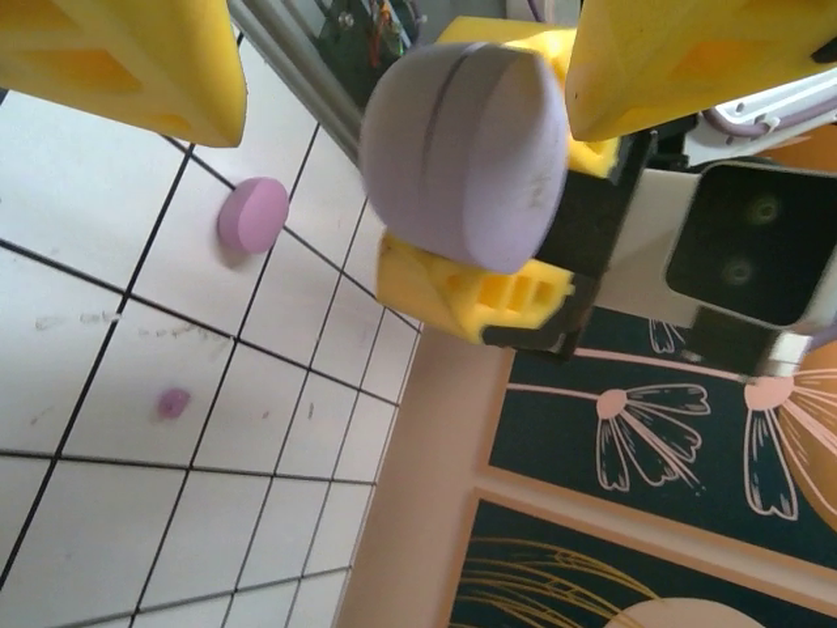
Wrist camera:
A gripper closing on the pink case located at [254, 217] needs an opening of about 44 mm.
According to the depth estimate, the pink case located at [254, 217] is 366 mm from the camera.
